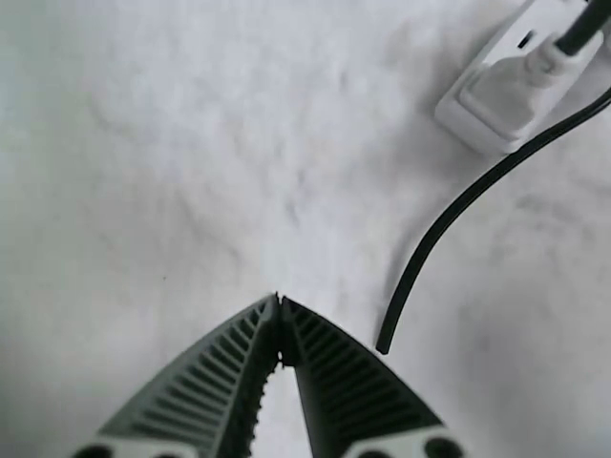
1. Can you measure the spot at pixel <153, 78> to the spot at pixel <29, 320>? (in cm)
Just about 10.8 cm.
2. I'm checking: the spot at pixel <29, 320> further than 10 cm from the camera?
Yes
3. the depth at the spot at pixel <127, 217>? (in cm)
About 16.9 cm from the camera.
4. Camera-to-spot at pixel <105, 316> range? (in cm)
17.2 cm from the camera.
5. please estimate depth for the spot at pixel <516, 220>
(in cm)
I'd estimate 16.0 cm.
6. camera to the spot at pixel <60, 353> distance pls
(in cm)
Its depth is about 17.4 cm.
